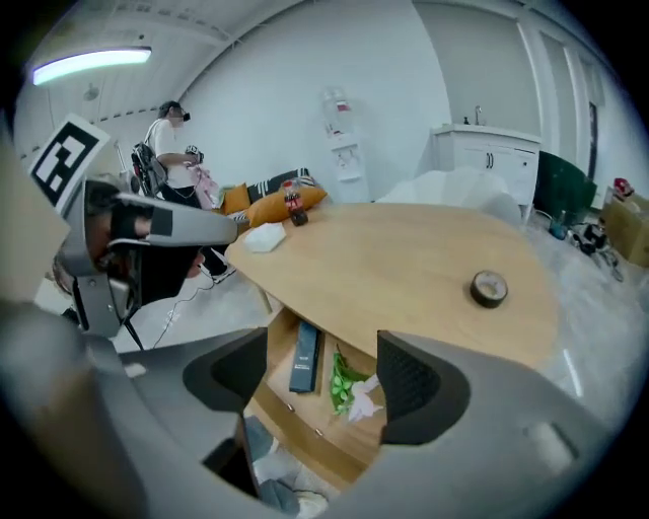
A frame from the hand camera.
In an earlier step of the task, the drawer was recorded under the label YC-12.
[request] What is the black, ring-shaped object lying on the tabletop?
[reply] It appears to be a roll of black tape.
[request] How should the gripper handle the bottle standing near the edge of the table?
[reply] It should grasp the bottle gently around its body and keep it upright so that it does not tip over.
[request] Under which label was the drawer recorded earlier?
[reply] The drawer was recorded under the label YC-12.
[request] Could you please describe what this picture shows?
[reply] The picture shows a gripper in front of a light wooden table with an open drawer holding a dark blue box and a green leafy item, while a person wearing a cap and a backpack stands in the white room behind it.
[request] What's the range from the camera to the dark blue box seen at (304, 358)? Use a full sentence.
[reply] The depth of the dark blue box seen at (304, 358) is 25.3 cm.
